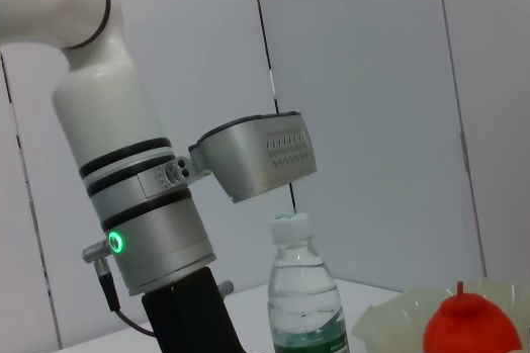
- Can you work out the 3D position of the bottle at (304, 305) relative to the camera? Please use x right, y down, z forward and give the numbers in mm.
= [12, 109, 475]
